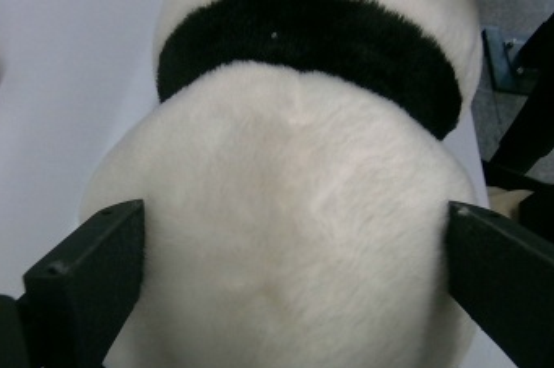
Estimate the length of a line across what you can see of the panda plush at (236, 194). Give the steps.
True size ≈ 10.9 cm
Endpoints: (88, 194), (471, 194)
Apparent size = 471 − 88 = 383 px
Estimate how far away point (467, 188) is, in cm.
9.7
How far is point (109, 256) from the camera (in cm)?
7.3
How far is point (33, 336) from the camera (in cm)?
6.1
